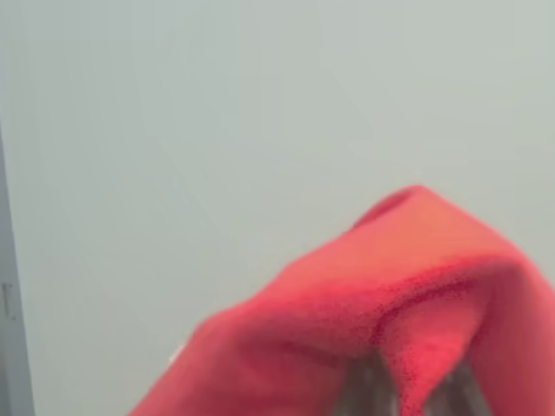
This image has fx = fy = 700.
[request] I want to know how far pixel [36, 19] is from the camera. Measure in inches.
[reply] 23.8
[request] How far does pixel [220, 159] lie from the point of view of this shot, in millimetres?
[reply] 589
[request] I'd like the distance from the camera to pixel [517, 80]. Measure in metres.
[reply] 0.509
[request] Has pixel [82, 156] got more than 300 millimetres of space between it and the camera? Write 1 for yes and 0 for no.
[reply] 1
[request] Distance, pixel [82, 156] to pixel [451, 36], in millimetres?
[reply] 312
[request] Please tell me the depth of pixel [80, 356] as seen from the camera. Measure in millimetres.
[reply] 668
